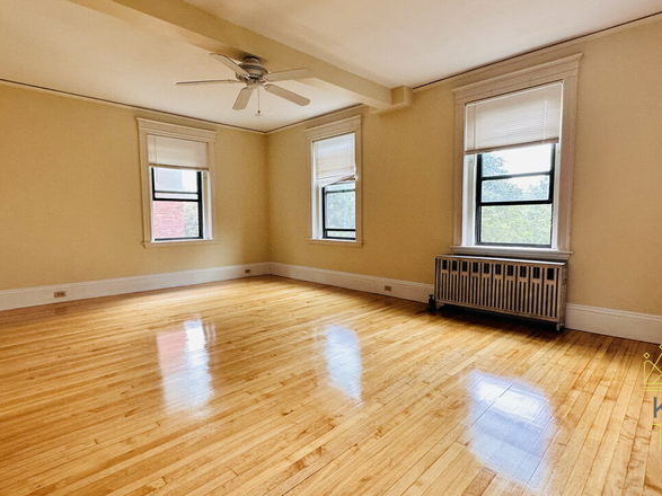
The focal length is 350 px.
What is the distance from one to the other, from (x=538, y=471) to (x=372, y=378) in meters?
1.19

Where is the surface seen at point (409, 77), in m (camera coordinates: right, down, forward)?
(1.01, -2.18, 4.41)

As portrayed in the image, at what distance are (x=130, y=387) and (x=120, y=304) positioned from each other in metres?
2.84

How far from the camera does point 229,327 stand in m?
3.87

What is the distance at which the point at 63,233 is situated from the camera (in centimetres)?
507

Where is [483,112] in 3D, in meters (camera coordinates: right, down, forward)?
(1.83, -1.63, 4.16)

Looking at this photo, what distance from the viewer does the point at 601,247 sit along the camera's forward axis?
3.43m

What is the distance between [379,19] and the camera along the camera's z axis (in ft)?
10.3

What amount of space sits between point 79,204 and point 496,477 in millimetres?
5994

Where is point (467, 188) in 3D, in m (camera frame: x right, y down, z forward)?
(1.73, -0.75, 4.38)

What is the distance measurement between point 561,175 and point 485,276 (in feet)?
4.31

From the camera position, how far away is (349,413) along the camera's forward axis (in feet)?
7.03

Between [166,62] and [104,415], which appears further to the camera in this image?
[166,62]

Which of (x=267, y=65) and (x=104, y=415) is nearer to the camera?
(x=104, y=415)

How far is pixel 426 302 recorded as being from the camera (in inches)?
190

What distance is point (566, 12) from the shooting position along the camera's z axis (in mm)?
3019

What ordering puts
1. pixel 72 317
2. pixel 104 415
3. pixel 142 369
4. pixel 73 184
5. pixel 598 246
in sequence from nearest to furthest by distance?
pixel 104 415, pixel 142 369, pixel 598 246, pixel 72 317, pixel 73 184

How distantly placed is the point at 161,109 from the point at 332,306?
4.26 m

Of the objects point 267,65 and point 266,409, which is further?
point 267,65

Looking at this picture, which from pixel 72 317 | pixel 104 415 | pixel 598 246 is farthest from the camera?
pixel 72 317

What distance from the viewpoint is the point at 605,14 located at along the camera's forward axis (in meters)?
3.04

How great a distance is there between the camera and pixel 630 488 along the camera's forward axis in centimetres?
151

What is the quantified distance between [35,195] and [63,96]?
4.77 ft
